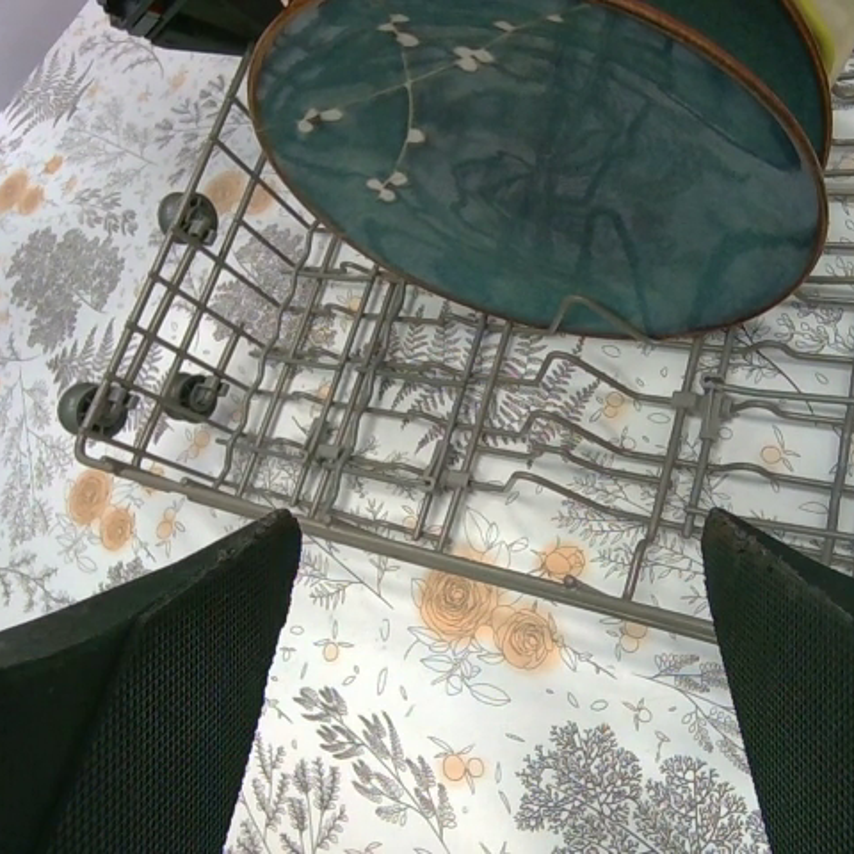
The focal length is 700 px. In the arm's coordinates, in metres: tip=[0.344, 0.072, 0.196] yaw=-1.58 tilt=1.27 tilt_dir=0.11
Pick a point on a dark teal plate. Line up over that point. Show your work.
Dark teal plate: pixel (525, 155)
Spot straight below the gripper: (624, 603)
Offset right in the image ≈ -0.006 m
Offset up in the image ≈ 0.138 m
Image right, in the arm's axes = (cos(yaw), sin(yaw)) = (cos(-1.58), sin(-1.58)) = (-0.009, -1.000)
Image up, in the arm's axes = (-sin(yaw), cos(yaw)) = (1.000, -0.009)
Move = offset right × image right + offset up × image up = -0.006 × (-0.009, -1.000) + 0.138 × (1.000, -0.009) = (0.138, 0.005) m
New position = tip + move = (0.344, 0.072) + (0.138, 0.005) = (0.482, 0.077) m
Distance to move = √(0.138² + 0.005²) = 0.138 m
Lined up to begin with (within 0.02 m)? 0.138 ≥ 0.02, so no
